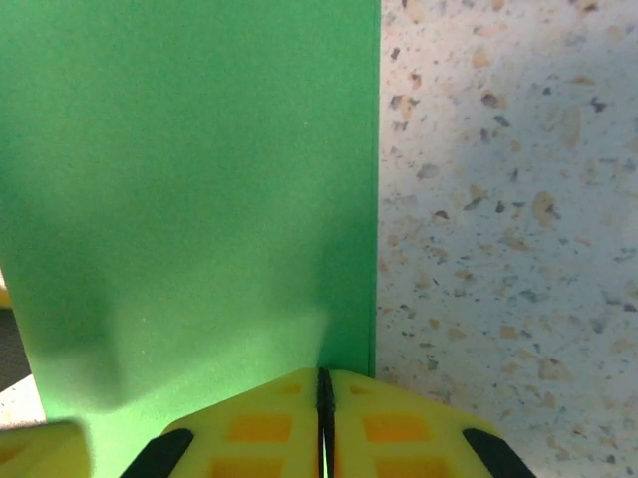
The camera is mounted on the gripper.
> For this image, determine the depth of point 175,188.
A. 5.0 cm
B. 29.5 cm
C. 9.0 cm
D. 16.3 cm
C
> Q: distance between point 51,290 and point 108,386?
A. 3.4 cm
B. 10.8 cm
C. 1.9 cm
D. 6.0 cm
A
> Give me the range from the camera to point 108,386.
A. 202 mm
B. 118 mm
B
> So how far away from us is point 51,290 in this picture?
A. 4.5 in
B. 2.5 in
A
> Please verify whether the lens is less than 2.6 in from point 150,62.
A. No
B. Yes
A
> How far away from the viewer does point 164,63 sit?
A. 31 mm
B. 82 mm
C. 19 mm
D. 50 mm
B
